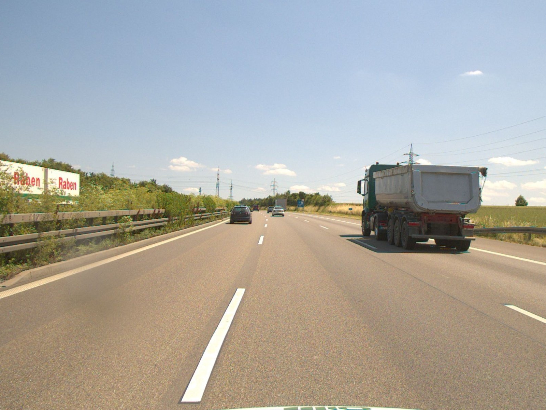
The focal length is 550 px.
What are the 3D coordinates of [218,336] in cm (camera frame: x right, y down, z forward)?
(-65, 151, 673)

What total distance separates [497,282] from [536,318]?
3.91 metres

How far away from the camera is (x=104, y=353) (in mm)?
5749

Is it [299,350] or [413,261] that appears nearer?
[299,350]

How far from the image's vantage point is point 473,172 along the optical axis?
18863 millimetres

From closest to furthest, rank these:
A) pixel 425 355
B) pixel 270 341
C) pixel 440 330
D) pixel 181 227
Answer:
pixel 425 355
pixel 270 341
pixel 440 330
pixel 181 227

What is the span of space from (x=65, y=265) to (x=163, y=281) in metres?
3.29

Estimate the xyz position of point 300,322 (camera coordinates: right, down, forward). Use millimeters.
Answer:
(372, 1487, 7342)

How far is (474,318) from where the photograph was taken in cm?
755

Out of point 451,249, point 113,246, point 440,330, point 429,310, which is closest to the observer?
point 440,330

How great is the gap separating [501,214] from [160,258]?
121 feet

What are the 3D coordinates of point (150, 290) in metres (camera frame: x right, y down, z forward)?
(-2.17, 1.45, 9.90)

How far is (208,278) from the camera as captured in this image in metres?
11.6

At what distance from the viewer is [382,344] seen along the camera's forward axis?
6.08 m

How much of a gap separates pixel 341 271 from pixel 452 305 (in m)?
4.54

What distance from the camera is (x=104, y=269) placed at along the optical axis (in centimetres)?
1304

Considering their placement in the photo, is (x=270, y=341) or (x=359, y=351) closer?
(x=359, y=351)

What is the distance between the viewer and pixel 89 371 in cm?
513

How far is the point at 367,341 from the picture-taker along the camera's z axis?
626 centimetres

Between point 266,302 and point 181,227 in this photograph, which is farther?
point 181,227

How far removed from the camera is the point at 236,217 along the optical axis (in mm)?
43699

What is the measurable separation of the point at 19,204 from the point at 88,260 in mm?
2928

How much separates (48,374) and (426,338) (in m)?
4.02
